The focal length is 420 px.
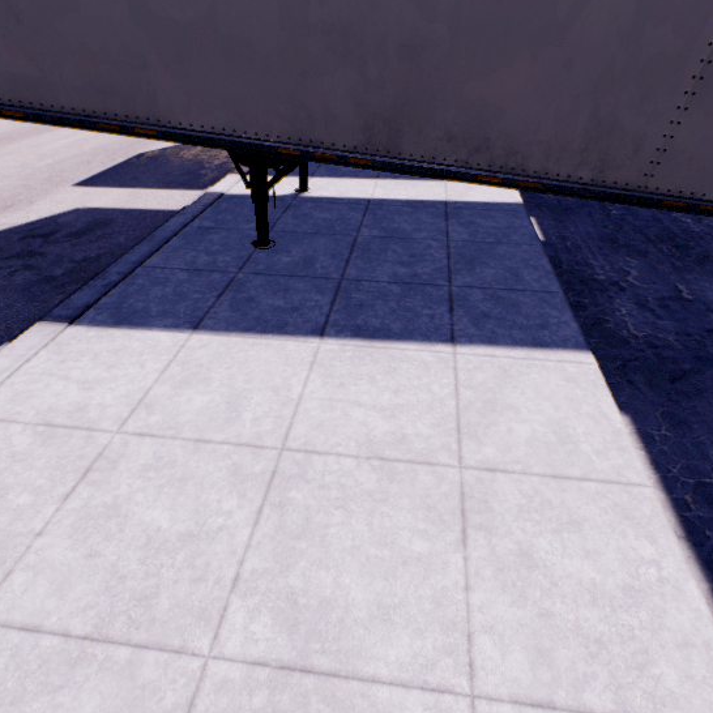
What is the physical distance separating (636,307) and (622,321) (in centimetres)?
52

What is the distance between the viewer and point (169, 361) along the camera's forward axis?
378 cm

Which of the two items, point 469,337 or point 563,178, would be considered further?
point 563,178

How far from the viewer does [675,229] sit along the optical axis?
7659 millimetres

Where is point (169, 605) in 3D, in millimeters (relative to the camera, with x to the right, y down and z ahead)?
(-976, 1301, 2207)

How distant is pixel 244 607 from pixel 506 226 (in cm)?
572

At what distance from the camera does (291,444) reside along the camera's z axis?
3.01 meters

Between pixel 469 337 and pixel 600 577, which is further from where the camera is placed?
pixel 469 337

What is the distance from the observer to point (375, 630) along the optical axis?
208cm

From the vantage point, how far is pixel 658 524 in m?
2.47

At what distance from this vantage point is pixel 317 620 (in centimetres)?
212

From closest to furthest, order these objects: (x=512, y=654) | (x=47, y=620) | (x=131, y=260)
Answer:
(x=512, y=654), (x=47, y=620), (x=131, y=260)

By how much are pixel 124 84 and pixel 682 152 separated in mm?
5719

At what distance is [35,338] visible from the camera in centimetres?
403

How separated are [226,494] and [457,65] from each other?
421cm

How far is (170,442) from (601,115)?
15.8 ft

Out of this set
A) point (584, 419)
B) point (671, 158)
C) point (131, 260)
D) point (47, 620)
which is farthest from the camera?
point (131, 260)

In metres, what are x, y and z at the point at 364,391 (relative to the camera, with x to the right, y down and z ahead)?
(0.07, 0.28, 3.42)

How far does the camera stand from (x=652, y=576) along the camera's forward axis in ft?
7.33

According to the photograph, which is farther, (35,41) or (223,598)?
(35,41)

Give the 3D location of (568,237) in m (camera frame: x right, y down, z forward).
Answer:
(3.66, -2.05, 7.08)

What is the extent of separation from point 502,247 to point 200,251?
395 cm

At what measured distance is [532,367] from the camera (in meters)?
3.61
